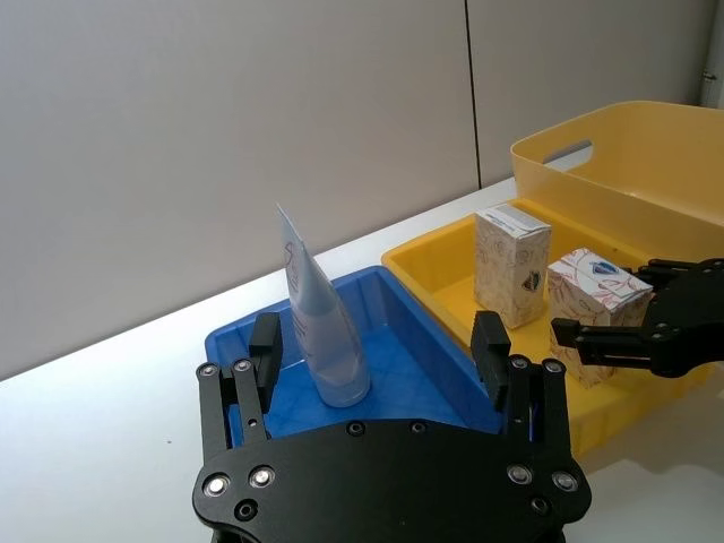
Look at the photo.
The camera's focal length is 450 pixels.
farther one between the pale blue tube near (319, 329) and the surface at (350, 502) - The pale blue tube near (319, 329)
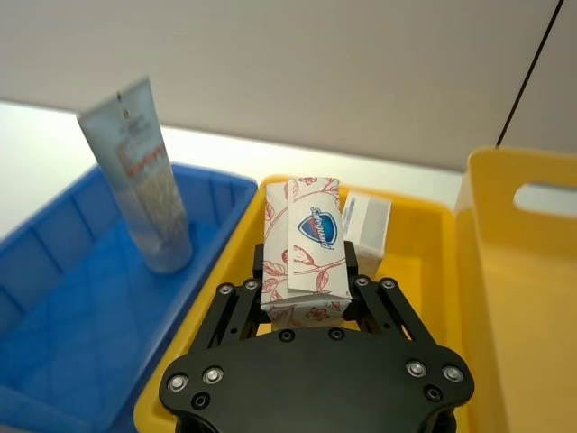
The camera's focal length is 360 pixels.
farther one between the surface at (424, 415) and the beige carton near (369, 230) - The beige carton near (369, 230)
